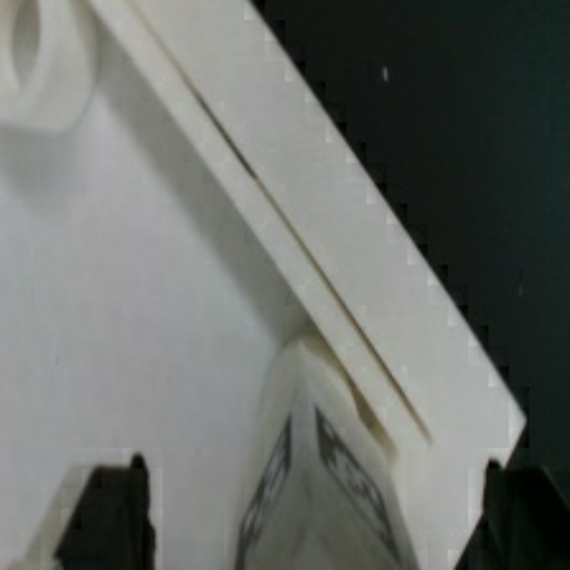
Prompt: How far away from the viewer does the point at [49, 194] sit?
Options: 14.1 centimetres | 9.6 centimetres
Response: 14.1 centimetres

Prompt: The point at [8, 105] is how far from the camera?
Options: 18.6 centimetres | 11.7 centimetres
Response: 11.7 centimetres

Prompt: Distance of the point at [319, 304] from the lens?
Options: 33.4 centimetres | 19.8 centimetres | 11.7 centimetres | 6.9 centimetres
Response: 11.7 centimetres

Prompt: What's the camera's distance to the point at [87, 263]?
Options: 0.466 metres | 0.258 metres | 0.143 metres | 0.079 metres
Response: 0.143 metres

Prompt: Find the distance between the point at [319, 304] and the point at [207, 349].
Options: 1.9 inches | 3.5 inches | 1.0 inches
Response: 1.9 inches

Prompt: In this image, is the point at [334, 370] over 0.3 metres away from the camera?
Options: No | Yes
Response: No

